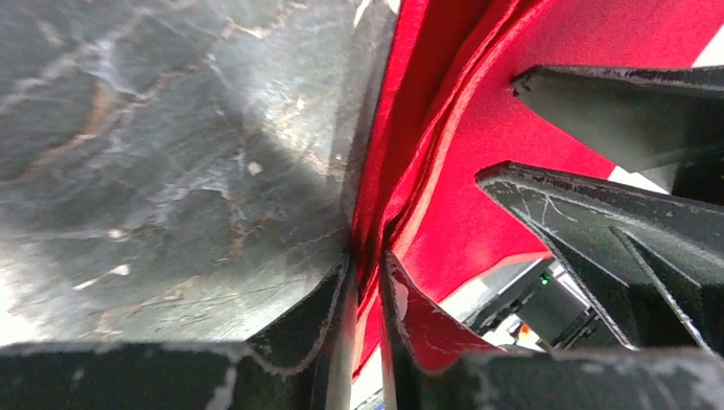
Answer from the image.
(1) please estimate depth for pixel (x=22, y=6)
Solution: ~4.9 centimetres.
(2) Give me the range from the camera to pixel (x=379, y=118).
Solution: ~10.6 centimetres.
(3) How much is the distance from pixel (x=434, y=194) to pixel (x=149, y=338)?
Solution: ~9.7 centimetres.
